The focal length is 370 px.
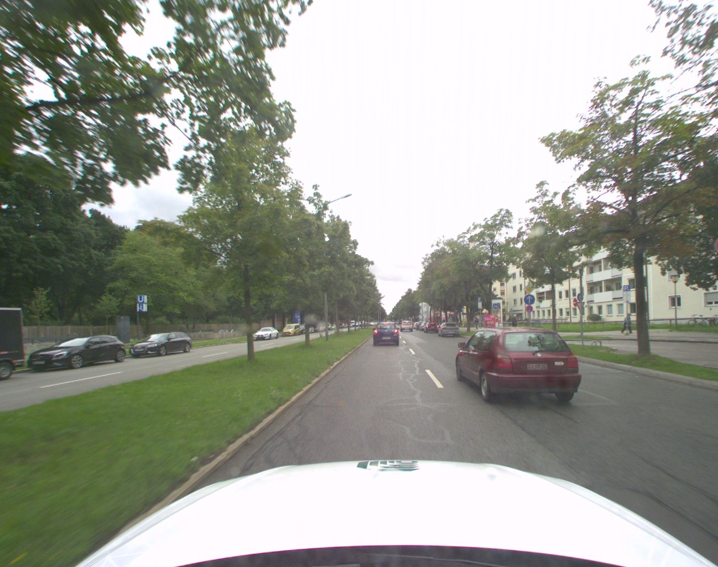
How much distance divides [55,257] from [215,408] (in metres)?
44.7

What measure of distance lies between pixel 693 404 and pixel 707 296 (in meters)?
37.7

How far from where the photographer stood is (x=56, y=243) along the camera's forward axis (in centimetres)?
3969

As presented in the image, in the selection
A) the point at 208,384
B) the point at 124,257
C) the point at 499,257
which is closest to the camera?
the point at 208,384

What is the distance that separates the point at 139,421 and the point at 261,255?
6.88 meters

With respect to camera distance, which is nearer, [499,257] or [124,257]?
[499,257]

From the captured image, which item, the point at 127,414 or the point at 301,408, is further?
the point at 301,408

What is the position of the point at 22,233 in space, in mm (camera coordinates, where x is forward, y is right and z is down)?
(38198, -31962, -4510)

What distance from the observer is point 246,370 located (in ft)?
34.0

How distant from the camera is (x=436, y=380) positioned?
29.5ft

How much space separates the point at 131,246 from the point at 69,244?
24.8 feet

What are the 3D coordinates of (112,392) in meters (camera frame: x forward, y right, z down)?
(7.67, -4.95, 2.20)

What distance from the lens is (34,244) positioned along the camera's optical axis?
1514 inches

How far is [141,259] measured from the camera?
4588 cm

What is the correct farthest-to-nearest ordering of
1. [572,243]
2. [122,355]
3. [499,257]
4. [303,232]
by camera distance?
[499,257], [122,355], [572,243], [303,232]

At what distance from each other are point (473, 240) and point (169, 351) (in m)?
23.0

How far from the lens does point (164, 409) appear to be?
5739 millimetres

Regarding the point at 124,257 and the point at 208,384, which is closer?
the point at 208,384

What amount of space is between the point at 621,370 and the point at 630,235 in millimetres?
4078

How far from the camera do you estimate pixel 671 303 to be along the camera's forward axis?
121ft

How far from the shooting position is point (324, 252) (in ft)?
59.3

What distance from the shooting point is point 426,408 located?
20.0 feet

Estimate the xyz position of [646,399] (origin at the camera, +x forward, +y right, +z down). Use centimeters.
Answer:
(643, 537, 214)
